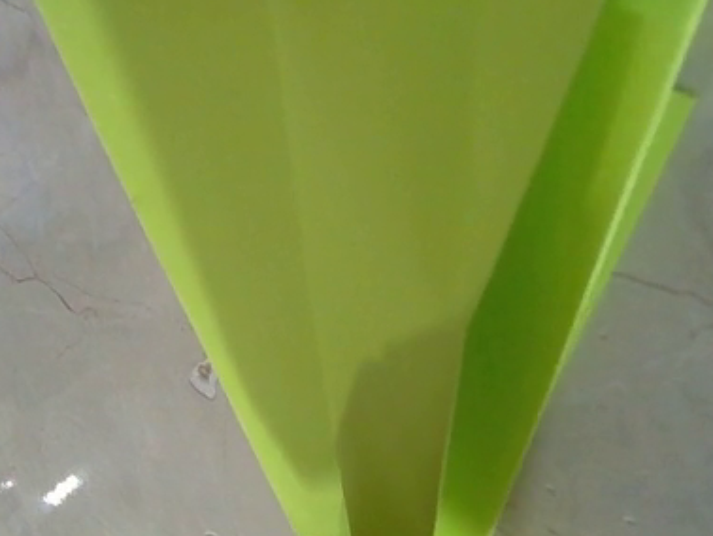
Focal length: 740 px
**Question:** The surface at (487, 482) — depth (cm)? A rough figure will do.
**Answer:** About 7 centimeters.

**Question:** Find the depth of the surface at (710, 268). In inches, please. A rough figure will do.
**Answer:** About 2 inches.

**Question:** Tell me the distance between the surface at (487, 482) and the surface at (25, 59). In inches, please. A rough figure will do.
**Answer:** About 3 inches.

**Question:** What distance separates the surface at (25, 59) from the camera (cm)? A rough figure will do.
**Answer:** About 11 centimeters.

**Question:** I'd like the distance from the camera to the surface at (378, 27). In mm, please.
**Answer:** About 62 millimeters.

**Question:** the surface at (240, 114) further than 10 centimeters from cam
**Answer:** No.

